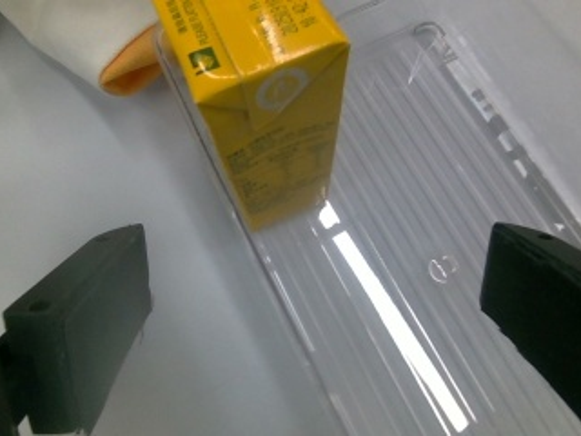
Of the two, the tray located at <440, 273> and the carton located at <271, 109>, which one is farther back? In terms of distance to the camera, between the tray located at <440, 273> and the carton located at <271, 109> the larger belongs to the tray.
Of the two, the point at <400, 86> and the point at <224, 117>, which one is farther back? In terms of distance to the camera, between the point at <400, 86> and the point at <224, 117> the larger belongs to the point at <400, 86>.
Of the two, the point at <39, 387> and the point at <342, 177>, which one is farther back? In terms of distance to the camera, between the point at <39, 387> and the point at <342, 177> the larger belongs to the point at <342, 177>.
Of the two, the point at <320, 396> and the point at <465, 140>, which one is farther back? In terms of distance to the camera, between the point at <320, 396> and the point at <465, 140> the larger belongs to the point at <465, 140>.
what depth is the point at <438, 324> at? As far as I can tell, the point at <438, 324> is 18.6 cm from the camera.
